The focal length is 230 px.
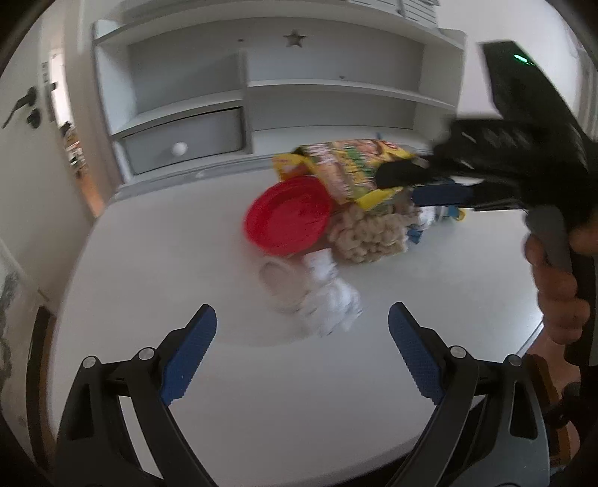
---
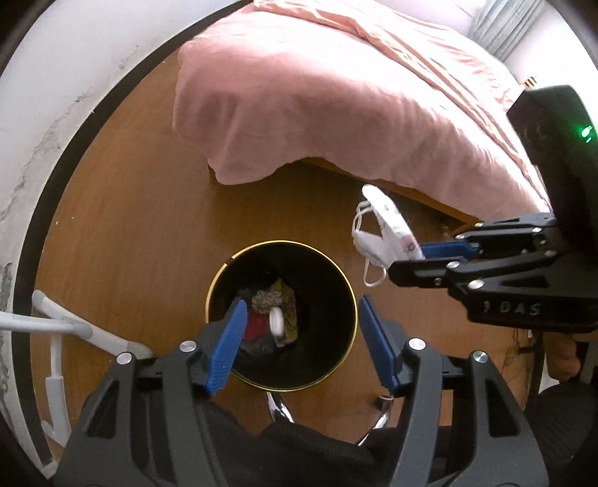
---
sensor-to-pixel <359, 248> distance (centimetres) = 16.6
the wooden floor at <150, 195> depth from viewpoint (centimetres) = 58.2
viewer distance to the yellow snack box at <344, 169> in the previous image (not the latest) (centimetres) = 17.9
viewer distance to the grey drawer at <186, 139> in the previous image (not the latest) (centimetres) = 33.9
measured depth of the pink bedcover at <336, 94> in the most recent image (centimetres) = 28.7
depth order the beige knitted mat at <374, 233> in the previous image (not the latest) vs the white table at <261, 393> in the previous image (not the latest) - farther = beige knitted mat
